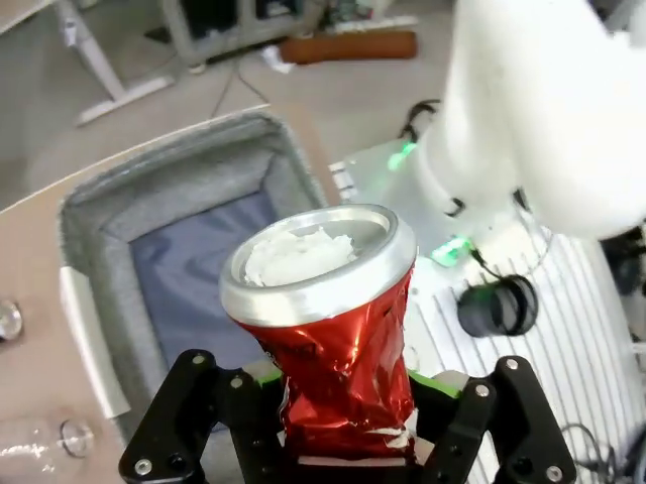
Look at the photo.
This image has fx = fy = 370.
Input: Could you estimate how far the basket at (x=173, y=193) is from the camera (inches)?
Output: 13.4 in
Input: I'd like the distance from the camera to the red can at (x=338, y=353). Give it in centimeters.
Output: 7.8 cm
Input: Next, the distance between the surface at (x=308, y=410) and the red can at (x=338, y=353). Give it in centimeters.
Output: 2.3 cm
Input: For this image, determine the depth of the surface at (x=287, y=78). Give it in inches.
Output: 56.0 in
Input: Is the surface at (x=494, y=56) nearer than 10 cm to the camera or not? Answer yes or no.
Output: No
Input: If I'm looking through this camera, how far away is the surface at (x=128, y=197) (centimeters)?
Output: 32.1 cm
